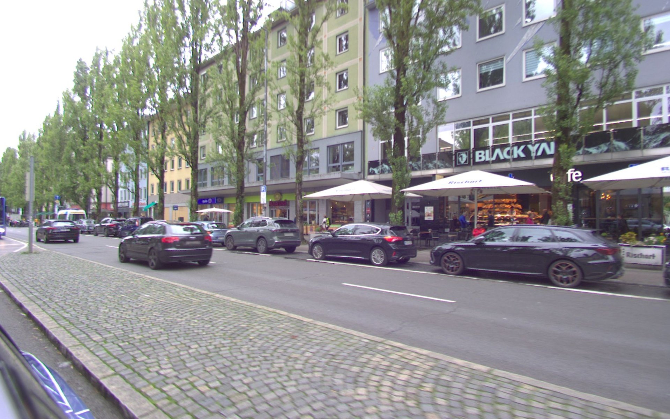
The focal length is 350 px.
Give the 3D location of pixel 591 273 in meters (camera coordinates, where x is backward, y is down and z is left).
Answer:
(-7.86, 1.43, -5.91)

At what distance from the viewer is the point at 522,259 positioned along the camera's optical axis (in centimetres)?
863

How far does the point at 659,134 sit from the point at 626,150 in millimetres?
1136

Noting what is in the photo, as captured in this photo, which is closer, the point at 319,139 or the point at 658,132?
the point at 658,132

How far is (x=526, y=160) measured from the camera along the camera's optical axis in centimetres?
1713

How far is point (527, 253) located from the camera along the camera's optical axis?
8512 mm

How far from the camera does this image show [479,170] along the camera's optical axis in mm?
15959

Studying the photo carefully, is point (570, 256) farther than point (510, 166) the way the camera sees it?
No

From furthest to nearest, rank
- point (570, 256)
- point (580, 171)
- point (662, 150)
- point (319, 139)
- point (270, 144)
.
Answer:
point (270, 144), point (319, 139), point (580, 171), point (662, 150), point (570, 256)

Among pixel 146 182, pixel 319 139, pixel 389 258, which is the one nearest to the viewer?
pixel 389 258

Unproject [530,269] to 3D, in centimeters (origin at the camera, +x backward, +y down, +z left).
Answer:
(-855, 145, -494)

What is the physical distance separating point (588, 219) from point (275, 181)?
69.7ft

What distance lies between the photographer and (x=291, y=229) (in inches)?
621

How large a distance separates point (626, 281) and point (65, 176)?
6586 centimetres

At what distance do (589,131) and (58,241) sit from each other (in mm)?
26872

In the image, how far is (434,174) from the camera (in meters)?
20.4

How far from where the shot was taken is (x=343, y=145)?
2686 cm

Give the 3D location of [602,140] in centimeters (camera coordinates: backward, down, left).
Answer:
(-1522, -288, -1190)

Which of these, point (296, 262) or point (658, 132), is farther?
point (658, 132)

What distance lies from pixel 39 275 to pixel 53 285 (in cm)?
178

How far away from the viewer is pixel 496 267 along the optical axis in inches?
358

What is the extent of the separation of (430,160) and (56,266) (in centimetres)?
1794

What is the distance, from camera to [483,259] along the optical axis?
30.3 feet
